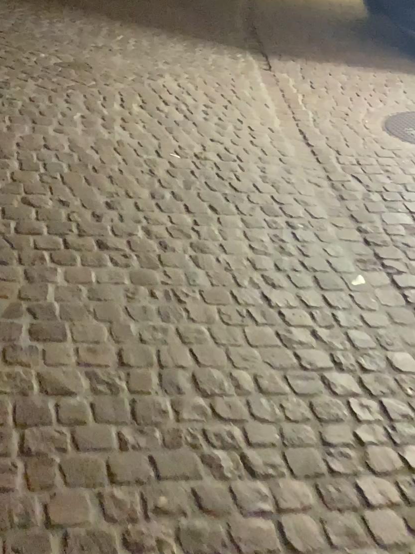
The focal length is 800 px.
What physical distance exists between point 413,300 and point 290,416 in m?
0.87

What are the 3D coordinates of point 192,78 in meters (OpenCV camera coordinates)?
(-0.09, -1.18, 4.71)

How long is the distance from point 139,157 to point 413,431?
187cm

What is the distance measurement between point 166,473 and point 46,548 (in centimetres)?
35

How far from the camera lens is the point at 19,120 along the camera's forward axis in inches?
144

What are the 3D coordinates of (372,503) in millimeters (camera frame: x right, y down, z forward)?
(385, 527, 1888)

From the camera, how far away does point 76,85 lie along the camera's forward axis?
4215 millimetres

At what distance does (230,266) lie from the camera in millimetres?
2802

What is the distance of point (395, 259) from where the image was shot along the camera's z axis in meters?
3.03

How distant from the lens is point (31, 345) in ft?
7.22

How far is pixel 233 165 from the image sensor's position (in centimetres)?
366

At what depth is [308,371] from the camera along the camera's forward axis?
7.63 feet

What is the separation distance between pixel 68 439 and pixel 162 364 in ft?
1.36

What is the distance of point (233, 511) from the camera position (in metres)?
1.80

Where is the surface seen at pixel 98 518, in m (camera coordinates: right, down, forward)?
(-0.23, 0.51, 1.71)

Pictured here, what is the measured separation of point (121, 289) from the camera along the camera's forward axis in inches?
100
